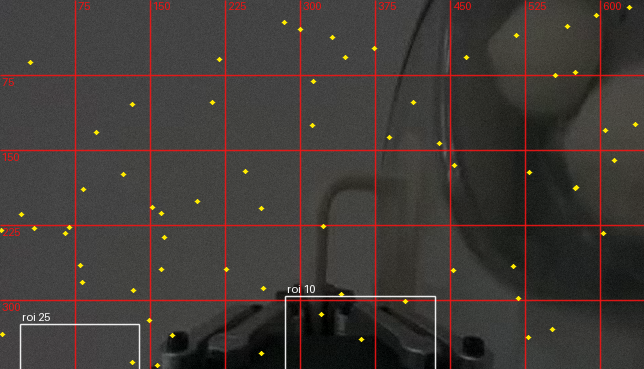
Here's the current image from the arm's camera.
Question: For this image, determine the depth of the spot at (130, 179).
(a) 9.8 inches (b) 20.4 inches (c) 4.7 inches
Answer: (b)

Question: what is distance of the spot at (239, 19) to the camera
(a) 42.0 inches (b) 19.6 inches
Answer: (b)

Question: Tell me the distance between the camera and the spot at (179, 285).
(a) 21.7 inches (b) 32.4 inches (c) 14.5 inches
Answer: (a)

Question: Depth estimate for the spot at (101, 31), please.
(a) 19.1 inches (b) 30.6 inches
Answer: (a)

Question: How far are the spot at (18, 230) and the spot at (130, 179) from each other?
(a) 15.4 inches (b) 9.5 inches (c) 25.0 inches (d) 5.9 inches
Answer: (d)

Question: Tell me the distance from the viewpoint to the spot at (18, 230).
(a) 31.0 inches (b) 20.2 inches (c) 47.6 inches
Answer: (b)

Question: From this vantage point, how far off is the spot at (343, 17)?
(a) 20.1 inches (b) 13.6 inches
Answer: (a)

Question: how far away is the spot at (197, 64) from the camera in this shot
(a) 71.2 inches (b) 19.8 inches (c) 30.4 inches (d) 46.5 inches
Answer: (b)

